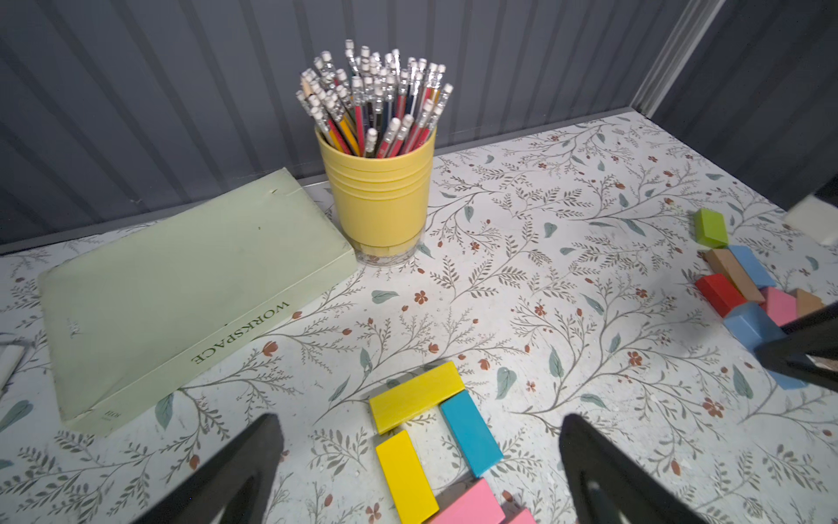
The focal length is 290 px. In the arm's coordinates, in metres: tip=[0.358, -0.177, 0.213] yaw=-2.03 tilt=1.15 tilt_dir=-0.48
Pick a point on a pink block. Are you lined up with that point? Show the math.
Pink block: pixel (478, 501)
Going straight down, the gripper lands at: (407, 480)
Error right in the image ≈ 0.057 m
Error up in the image ≈ -0.012 m
Image right, in the arm's axes = (cos(yaw), sin(yaw)) = (cos(-2.03), sin(-2.03)) = (-0.443, -0.896)
Image up, in the arm's axes = (-sin(yaw), cos(yaw)) = (0.896, -0.443)
Move = error right * image right + error up * image up = 0.057 * (-0.443, -0.896) + (-0.012) * (0.896, -0.443) = (-0.036, -0.046) m
Goal = tip + move = (0.358, -0.177) + (-0.036, -0.046) = (0.322, -0.223) m
Distance to move = sqrt((-0.036)^2 + (-0.046)^2) = 0.058 m
Lined up (within 0.02 m)? 0.058 >= 0.02, so no
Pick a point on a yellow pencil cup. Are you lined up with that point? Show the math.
Yellow pencil cup: pixel (379, 188)
Going straight down, the gripper lands at: (407, 480)
Error right in the image ≈ -0.033 m
Error up in the image ≈ 0.200 m
Image right, in the arm's axes = (cos(yaw), sin(yaw)) = (cos(-2.03), sin(-2.03)) = (-0.443, -0.896)
Image up, in the arm's axes = (-sin(yaw), cos(yaw)) = (0.896, -0.443)
Move = error right * image right + error up * image up = -0.033 * (-0.443, -0.896) + 0.200 * (0.896, -0.443) = (0.194, -0.059) m
Goal = tip + move = (0.358, -0.177) + (0.194, -0.059) = (0.552, -0.236) m
Distance to move = sqrt(0.194^2 + (-0.059)^2) = 0.203 m
Lined up (within 0.02 m)? 0.203 >= 0.02, so no
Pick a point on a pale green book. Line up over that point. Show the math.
Pale green book: pixel (158, 302)
Going straight down, the gripper lands at: (407, 480)
Error right in the image ≈ -0.251 m
Error up in the image ≈ 0.133 m
Image right, in the arm's axes = (cos(yaw), sin(yaw)) = (cos(-2.03), sin(-2.03)) = (-0.443, -0.896)
Image up, in the arm's axes = (-sin(yaw), cos(yaw)) = (0.896, -0.443)
Move = error right * image right + error up * image up = -0.251 * (-0.443, -0.896) + 0.133 * (0.896, -0.443) = (0.230, 0.166) m
Goal = tip + move = (0.358, -0.177) + (0.230, 0.166) = (0.588, -0.011) m
Distance to move = sqrt(0.230^2 + 0.166^2) = 0.284 m
Lined up before moving (within 0.02 m)? 0.284 >= 0.02, so no
